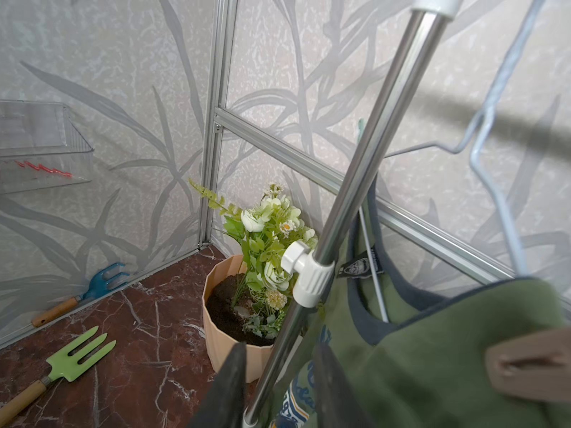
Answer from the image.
Which lies at the greater depth: pixel x=496, y=224 or pixel x=147, y=36?
=> pixel x=147, y=36
Tell which is farther away: pixel x=5, y=383 or pixel x=170, y=267.
=> pixel x=170, y=267
Say how much deeper pixel x=476, y=97 sits than pixel x=270, y=357.
=> about 2.7 inches
Is pixel x=211, y=78 more distant from the camera than 40 inches? (yes/no)
=> no
How far from pixel x=476, y=97 is pixel x=496, y=224?
=> about 6.7 inches
What's the straight distance from pixel x=170, y=267 over to pixel x=147, y=36?
=> about 19.9 inches
Kindly provide the distance between pixel x=211, y=78 and pixel x=270, y=357.
=> about 21.9 inches
